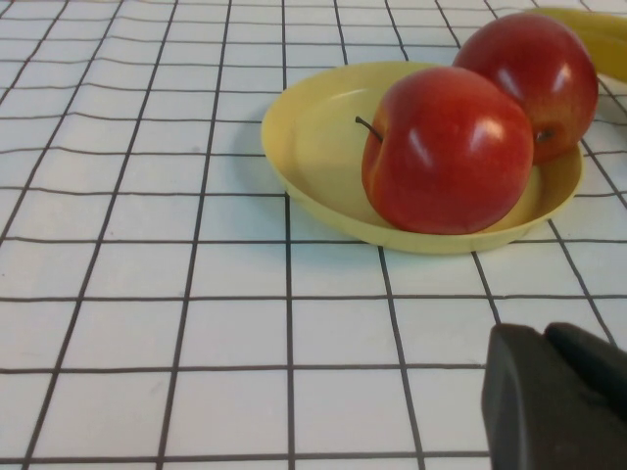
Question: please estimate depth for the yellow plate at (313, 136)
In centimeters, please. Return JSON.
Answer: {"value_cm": 37.5}

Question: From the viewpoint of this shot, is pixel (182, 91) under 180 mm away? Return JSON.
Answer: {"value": false}

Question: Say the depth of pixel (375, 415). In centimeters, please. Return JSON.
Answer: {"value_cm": 23.2}

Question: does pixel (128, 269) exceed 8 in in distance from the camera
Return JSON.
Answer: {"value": true}

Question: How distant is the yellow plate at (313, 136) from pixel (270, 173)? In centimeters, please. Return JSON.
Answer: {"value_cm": 4.6}

